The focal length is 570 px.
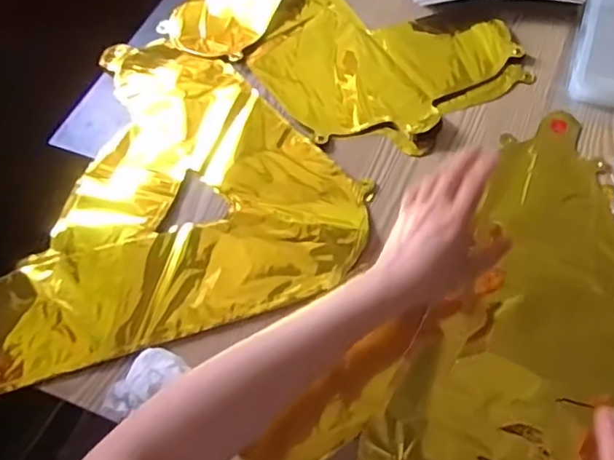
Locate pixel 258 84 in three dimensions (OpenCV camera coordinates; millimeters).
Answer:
(-50, -162, 642)

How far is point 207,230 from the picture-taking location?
572 millimetres

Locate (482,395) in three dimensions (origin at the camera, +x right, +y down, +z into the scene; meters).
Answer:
(0.141, 0.133, 0.443)

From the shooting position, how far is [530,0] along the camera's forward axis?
60.0cm

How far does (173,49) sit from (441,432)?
1.704ft

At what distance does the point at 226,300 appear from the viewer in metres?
0.534

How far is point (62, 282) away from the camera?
59.1 cm

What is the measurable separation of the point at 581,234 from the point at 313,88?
320 millimetres

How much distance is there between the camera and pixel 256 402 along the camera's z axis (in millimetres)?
407

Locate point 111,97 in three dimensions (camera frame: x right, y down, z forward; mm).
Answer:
(-217, -154, 710)

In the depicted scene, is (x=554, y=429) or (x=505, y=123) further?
(x=505, y=123)

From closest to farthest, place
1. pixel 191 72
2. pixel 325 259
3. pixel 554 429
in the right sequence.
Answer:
pixel 554 429
pixel 325 259
pixel 191 72

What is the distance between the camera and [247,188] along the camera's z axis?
23.23 inches

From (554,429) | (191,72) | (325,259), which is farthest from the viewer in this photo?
(191,72)

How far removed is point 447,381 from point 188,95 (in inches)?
16.41

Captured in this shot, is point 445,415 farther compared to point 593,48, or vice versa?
point 593,48

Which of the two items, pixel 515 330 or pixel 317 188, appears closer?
pixel 515 330

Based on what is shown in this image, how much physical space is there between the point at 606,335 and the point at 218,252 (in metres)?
0.353

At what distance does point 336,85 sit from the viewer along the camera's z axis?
612 mm

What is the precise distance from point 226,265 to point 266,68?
0.790 ft

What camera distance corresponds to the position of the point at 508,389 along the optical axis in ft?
1.446

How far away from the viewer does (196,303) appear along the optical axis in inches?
21.23

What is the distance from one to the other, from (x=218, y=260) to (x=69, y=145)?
24.9 cm
